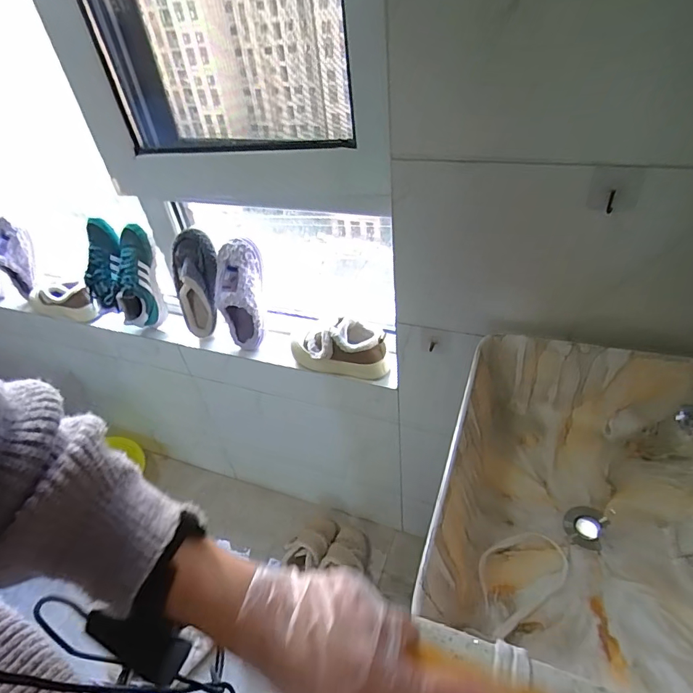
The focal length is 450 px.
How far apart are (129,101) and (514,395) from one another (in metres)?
0.870

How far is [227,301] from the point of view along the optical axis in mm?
1005

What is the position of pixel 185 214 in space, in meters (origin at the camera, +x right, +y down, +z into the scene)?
(-0.374, -0.308, 1.046)

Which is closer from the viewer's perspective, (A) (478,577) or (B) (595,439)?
(A) (478,577)

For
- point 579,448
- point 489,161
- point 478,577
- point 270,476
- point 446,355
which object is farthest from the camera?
point 270,476

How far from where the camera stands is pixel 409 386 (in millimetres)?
945

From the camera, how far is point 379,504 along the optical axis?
1350mm

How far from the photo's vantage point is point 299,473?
4.723 ft

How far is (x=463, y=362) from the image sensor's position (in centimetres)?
85.7

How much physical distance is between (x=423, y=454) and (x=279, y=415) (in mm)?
436

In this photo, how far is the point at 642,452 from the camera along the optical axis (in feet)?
2.147

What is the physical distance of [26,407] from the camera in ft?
1.005

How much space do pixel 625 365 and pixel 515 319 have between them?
17.4 cm

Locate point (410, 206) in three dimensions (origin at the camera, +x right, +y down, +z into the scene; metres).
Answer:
(0.100, -0.218, 0.696)

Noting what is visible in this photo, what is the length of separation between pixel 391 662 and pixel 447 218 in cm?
58.8

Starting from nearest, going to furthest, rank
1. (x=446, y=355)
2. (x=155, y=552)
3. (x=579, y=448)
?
(x=155, y=552) → (x=579, y=448) → (x=446, y=355)

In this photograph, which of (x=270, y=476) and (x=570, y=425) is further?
(x=270, y=476)

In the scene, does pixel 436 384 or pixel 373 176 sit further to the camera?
pixel 436 384

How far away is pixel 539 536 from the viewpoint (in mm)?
583

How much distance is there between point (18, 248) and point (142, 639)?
1.323 metres

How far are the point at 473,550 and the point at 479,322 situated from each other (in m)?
0.379

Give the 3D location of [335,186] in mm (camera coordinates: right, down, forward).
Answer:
(-21, -300, 840)

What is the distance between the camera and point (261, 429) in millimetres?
1366
